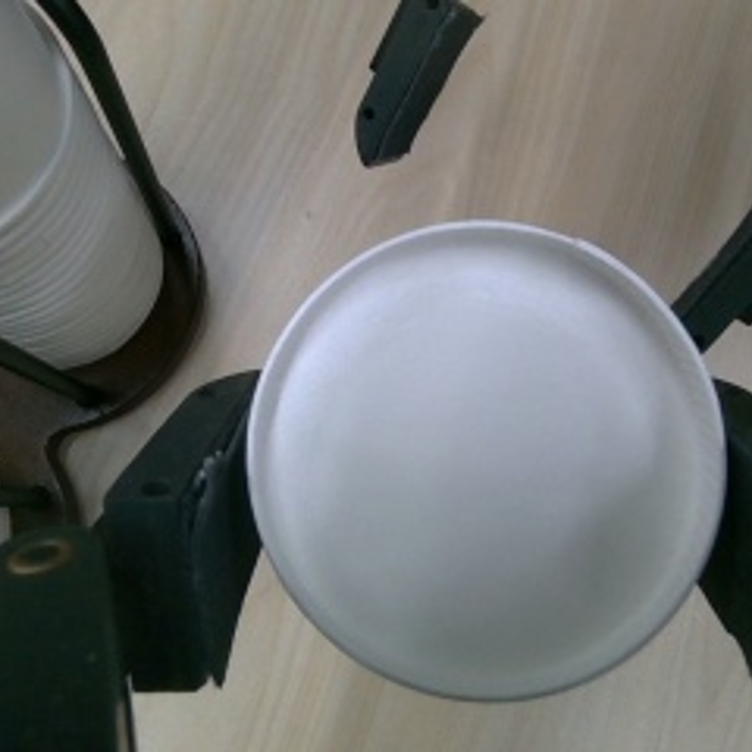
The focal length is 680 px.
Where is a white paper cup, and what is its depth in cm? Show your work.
Position in the image: (487, 443)
Edges: (249, 460), (722, 460)
Span in the image = 722 - 249 = 473 px
Actual span ≈ 5.8 cm
Depth = focal length · actual span / span in the image = 680 · 5.8 / 473 = 8.3 cm
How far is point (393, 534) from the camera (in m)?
0.085
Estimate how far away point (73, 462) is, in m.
0.240
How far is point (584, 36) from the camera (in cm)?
30.6
